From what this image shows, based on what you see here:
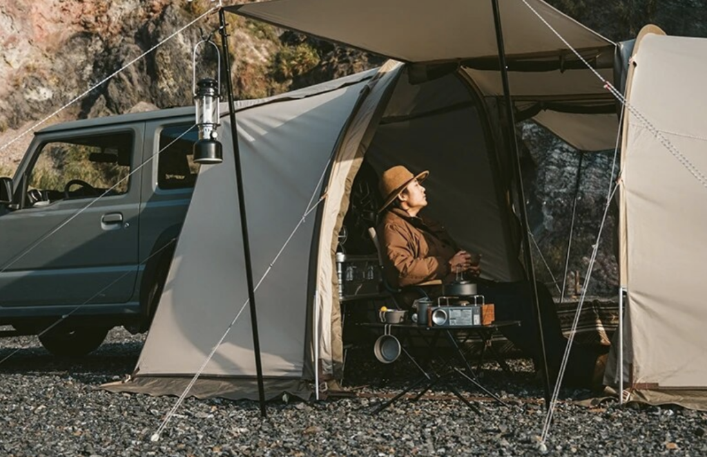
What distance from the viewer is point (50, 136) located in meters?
8.67

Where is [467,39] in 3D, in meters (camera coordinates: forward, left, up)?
(6.86, -0.76, 1.25)

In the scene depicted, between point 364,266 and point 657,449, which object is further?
point 364,266

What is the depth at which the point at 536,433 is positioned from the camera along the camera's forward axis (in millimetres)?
5379

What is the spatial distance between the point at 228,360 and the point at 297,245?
93cm

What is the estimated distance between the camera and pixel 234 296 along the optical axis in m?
7.08

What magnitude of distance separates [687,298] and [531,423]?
117cm

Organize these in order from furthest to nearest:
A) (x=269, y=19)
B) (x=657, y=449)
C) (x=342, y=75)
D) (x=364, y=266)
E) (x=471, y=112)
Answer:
(x=342, y=75)
(x=471, y=112)
(x=364, y=266)
(x=269, y=19)
(x=657, y=449)

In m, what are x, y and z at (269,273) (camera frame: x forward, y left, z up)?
(7.00, 0.57, -0.30)

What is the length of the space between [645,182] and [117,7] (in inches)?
917

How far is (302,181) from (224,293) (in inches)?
37.3

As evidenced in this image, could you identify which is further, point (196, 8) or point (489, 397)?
point (196, 8)

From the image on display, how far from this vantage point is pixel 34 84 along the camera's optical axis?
26562 mm

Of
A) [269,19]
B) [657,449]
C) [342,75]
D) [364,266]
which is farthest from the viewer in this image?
[342,75]

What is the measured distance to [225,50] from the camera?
5684 millimetres

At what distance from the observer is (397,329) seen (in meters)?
6.88

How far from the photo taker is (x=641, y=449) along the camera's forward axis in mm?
5047

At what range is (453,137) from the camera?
9008 mm

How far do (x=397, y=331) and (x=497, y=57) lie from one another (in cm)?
205

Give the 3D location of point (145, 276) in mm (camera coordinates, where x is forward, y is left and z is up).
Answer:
(7875, 1587, -369)

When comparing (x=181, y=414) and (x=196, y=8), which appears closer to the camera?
(x=181, y=414)

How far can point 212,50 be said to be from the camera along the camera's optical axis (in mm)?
25516

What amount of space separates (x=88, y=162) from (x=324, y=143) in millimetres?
15687
